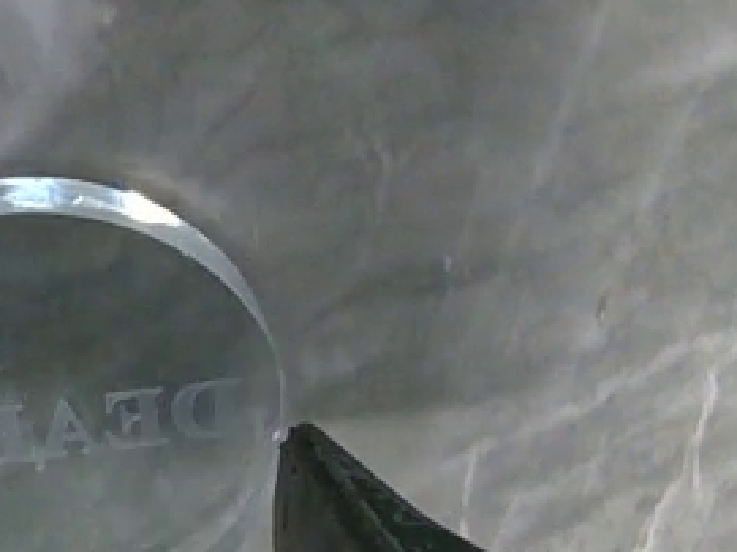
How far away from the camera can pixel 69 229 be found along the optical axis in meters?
0.136

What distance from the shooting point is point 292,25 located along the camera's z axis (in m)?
0.134

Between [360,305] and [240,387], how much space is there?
19 mm

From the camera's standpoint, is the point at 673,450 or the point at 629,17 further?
the point at 673,450

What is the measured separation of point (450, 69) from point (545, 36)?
0.44 inches

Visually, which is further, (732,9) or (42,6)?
(732,9)

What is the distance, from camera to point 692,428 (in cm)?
17.8

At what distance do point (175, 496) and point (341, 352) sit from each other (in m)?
0.029

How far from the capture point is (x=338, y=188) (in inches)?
5.73

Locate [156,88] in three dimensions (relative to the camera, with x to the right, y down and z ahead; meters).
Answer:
(-0.024, -0.021, 0.133)

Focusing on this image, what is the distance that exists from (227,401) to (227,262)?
0.058ft

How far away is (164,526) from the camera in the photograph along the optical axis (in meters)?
0.152

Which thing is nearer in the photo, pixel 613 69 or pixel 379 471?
pixel 613 69

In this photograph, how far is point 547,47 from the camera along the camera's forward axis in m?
0.144

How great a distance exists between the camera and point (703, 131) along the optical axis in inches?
6.10

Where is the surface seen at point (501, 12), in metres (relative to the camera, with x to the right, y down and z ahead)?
(0.014, -0.030, 0.140)

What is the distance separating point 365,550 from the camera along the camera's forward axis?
0.106 metres

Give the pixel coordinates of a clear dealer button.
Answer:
(25,398)
